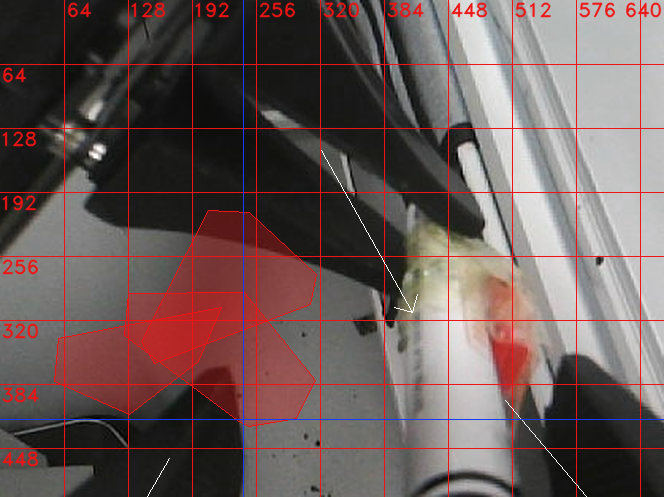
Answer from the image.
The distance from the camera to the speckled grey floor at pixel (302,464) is 1075 millimeters.
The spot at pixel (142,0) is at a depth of 127 millimeters.
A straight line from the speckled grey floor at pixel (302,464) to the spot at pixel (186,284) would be 309 millimeters long.
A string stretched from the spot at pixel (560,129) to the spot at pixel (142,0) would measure 177 millimeters.
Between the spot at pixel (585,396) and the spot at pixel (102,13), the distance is 91 millimeters.
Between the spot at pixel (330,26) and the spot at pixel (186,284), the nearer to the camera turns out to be the spot at pixel (330,26).
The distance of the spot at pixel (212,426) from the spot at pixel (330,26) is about 75 millimeters.
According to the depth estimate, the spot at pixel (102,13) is 123 millimeters from the camera.
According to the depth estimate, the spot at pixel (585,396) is 96 millimeters from the camera.
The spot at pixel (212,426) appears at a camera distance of 97 millimeters.
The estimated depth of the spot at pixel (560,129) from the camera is 265 millimeters.
